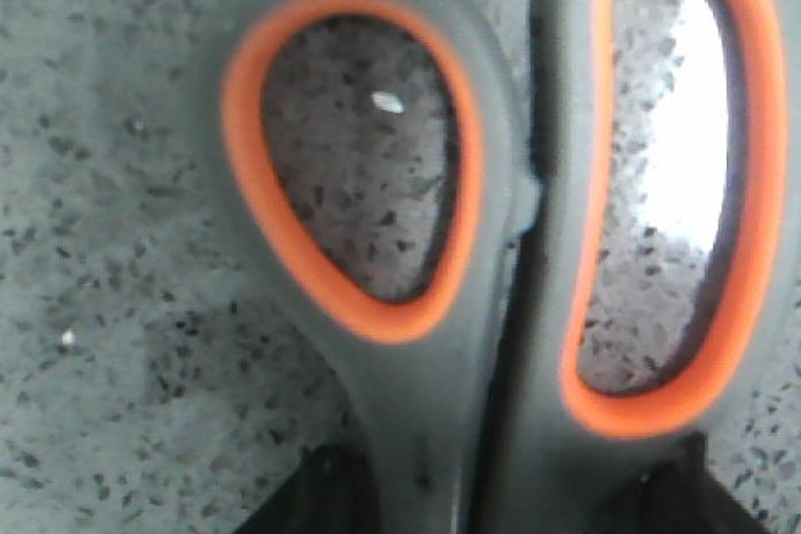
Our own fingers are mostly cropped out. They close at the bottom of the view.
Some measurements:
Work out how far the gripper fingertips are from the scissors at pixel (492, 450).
The Euclidean distance from the gripper fingertips to the scissors at pixel (492, 450) is 0.4in.
